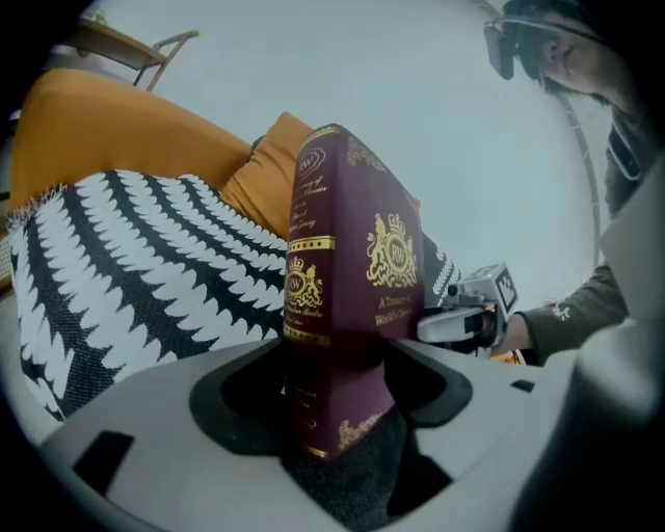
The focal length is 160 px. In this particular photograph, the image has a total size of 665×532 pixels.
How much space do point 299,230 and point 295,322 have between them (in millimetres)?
59

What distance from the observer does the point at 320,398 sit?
0.282 ft

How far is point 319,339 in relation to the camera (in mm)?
88

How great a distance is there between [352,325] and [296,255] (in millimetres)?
58

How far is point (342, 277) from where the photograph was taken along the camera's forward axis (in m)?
0.10

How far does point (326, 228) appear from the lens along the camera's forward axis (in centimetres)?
9.3

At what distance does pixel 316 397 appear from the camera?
0.09 meters

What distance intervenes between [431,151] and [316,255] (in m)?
0.78

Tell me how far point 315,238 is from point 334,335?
0.06m

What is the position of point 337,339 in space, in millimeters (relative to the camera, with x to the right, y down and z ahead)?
(2, 46, 91)

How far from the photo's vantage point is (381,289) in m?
0.12

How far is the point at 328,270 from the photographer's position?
9.1cm

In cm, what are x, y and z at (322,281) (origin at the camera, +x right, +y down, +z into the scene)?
(-0.6, 0.9, 9.1)

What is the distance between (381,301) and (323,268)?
0.181 ft

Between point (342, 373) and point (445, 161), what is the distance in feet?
2.75

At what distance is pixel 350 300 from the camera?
0.322ft

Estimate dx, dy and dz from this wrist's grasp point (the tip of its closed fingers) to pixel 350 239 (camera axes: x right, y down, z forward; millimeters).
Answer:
(3, -70, -11)

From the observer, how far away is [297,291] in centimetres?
9.5

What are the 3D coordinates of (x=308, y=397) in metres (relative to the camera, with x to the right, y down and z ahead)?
(-0.018, 0.093, 0.090)

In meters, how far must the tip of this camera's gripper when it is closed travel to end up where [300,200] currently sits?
0.10
